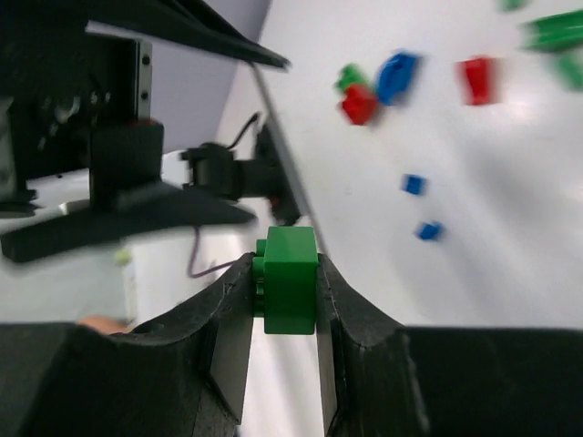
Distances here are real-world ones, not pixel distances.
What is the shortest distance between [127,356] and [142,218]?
16.1 cm

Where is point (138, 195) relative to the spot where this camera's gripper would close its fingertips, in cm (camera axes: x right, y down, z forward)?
(-8.8, -3.1, 5.8)

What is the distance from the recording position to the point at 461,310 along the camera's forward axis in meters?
0.29

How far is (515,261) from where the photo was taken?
0.835 feet

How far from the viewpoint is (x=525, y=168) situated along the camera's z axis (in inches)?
9.67

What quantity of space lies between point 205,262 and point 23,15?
0.93 meters

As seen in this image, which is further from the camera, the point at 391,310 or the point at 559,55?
the point at 391,310

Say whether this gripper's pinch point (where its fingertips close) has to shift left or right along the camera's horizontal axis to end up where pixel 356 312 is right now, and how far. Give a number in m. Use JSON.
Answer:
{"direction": "right", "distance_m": 0.019}

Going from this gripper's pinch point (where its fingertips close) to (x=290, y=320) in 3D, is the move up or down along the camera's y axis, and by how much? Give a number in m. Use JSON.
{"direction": "down", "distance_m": 0.019}

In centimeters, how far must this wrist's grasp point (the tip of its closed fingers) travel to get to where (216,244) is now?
81.3

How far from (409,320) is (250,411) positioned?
0.56m

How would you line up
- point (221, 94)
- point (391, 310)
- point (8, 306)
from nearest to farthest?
point (391, 310) < point (221, 94) < point (8, 306)

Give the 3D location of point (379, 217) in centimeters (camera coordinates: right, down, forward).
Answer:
(8.5, 0.1, 38.0)

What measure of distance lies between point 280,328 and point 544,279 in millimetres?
201

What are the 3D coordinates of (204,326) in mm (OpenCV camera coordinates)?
(-20, 23, 74)

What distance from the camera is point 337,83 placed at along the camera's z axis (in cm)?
42.4

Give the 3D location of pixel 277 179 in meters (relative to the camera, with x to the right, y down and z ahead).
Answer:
(-0.034, -0.059, 0.571)

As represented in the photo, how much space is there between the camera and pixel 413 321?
343 millimetres

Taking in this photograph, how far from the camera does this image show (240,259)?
0.13 m

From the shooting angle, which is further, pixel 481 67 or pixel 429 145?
pixel 429 145

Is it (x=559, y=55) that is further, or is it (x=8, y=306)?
(x=8, y=306)

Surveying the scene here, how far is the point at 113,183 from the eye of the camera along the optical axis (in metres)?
0.20

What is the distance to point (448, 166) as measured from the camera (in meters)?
0.30

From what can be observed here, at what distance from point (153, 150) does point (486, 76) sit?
24.4 cm

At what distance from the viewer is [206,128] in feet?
2.85

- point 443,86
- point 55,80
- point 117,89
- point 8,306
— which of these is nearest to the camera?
point 55,80
